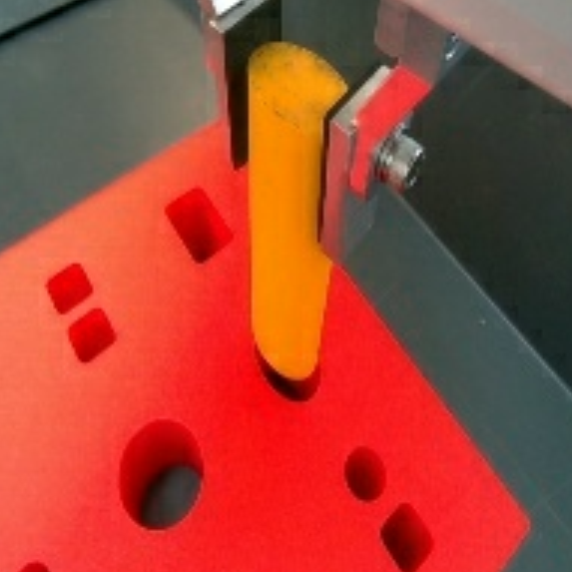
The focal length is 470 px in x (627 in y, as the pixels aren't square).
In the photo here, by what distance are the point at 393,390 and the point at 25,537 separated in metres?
0.16

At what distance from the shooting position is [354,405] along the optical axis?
21.7 centimetres

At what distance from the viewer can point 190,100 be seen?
1.189 feet

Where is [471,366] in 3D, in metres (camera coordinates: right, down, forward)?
(0.112, 0.037, 0.287)

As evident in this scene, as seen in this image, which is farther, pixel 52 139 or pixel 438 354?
pixel 52 139

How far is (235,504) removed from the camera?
0.19 metres

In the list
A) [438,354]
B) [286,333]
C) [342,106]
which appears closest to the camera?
[342,106]

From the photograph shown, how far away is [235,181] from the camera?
268 millimetres

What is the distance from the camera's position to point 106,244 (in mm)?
241

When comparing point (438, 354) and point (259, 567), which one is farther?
point (438, 354)

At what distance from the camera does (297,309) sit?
0.17 m

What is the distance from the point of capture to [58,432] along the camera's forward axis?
19.9cm

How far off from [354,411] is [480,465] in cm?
5.8

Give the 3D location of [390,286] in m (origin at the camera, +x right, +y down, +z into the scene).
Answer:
(0.068, 0.000, 0.306)

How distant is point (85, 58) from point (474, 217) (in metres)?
0.31

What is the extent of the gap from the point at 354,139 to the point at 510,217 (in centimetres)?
21.6

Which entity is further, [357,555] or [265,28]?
[357,555]

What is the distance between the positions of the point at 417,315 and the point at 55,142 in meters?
0.27

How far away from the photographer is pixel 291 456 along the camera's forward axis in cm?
20.5

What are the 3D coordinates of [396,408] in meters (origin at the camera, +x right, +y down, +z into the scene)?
(0.051, 0.043, 0.218)

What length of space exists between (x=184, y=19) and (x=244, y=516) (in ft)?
1.09

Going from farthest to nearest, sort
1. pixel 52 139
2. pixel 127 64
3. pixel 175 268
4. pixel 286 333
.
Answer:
1. pixel 127 64
2. pixel 52 139
3. pixel 175 268
4. pixel 286 333

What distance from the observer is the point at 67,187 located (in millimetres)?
319
